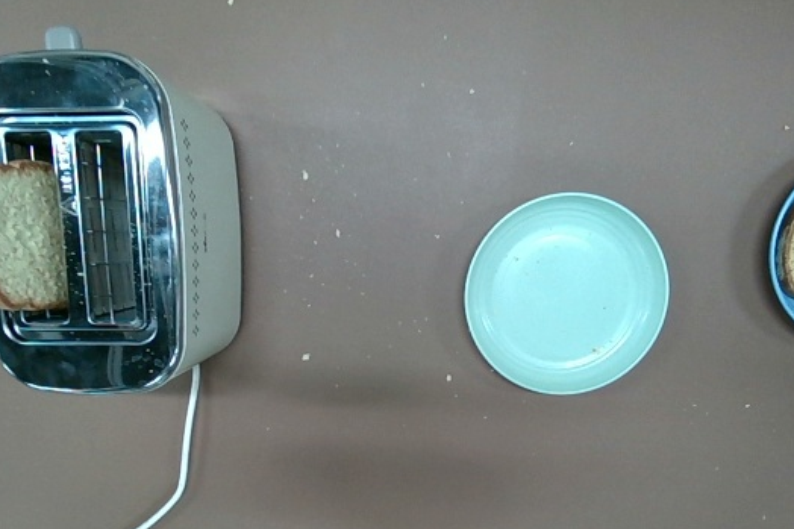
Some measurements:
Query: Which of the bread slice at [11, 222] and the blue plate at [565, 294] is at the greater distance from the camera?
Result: The blue plate, it's more distant.
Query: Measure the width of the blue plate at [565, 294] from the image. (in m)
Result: 0.198 meters or so.
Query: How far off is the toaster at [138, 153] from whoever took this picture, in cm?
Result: Roughly 41.6 centimeters from the viewpoint.
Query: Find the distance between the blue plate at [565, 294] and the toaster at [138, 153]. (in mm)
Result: approx 410 millimeters
